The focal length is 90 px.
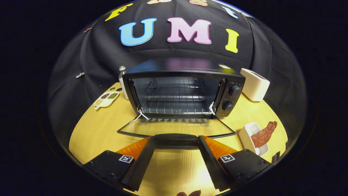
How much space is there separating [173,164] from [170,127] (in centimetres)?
13.3

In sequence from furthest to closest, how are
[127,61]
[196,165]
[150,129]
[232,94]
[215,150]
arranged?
[127,61]
[150,129]
[232,94]
[196,165]
[215,150]

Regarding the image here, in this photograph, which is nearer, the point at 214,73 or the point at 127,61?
the point at 214,73

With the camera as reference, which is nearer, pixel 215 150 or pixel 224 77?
pixel 215 150

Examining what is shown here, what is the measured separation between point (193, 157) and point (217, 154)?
0.472 ft

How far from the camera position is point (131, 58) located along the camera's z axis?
0.590m

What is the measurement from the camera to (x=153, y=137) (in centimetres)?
13.4

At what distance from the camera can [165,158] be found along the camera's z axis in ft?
0.607

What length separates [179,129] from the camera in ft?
0.867

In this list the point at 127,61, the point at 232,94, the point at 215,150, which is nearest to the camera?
the point at 215,150

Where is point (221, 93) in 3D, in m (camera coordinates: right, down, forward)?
(0.120, -0.027, 0.217)

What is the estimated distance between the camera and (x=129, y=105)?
369 millimetres

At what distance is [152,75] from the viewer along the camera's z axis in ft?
0.598

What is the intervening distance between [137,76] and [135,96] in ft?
0.242

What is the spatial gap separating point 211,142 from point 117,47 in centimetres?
90.0

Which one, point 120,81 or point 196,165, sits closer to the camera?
point 196,165

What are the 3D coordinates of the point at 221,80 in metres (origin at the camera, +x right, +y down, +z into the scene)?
(0.111, -0.060, 0.198)

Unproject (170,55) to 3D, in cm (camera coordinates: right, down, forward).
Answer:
(-5.3, -40.8, 60.4)

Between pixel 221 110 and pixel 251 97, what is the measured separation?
0.309 m

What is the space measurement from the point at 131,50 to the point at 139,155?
0.788 m

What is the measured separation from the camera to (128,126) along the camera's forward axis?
10.91 inches

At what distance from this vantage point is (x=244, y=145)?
17.7cm

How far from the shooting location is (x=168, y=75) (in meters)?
0.182
